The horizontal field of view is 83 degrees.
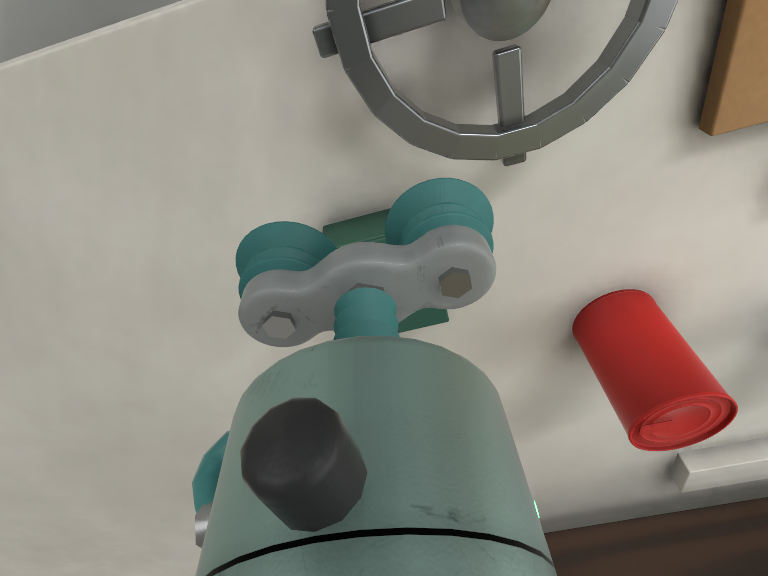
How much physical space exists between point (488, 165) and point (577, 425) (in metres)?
0.407

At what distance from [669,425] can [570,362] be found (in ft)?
0.443

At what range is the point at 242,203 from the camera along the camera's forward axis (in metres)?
0.325

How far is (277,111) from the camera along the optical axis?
28.3cm

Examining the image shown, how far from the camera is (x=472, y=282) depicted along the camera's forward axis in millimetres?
112

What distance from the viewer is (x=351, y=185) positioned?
0.321m

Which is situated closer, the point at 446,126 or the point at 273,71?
the point at 446,126

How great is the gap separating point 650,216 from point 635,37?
18.5cm

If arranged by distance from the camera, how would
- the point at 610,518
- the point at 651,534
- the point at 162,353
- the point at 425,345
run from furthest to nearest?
the point at 610,518
the point at 651,534
the point at 162,353
the point at 425,345

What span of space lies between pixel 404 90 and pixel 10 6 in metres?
1.145

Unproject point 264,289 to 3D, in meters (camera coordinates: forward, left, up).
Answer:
(0.111, 0.031, 0.000)

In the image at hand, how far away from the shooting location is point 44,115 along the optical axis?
27.6 centimetres

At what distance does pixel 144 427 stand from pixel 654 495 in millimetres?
794

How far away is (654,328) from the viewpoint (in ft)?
1.215

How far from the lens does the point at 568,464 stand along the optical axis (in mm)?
636

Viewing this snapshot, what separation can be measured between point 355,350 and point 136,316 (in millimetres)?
395

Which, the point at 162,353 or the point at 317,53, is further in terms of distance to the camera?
the point at 162,353

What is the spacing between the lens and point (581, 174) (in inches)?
12.87

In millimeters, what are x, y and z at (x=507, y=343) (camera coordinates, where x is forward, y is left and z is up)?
(449, -129, -58)

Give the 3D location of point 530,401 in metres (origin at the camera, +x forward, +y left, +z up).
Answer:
(0.522, -0.177, -0.137)

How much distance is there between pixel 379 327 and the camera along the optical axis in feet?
0.321

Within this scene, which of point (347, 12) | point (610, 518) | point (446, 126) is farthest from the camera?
point (610, 518)

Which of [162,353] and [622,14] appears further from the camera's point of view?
[162,353]
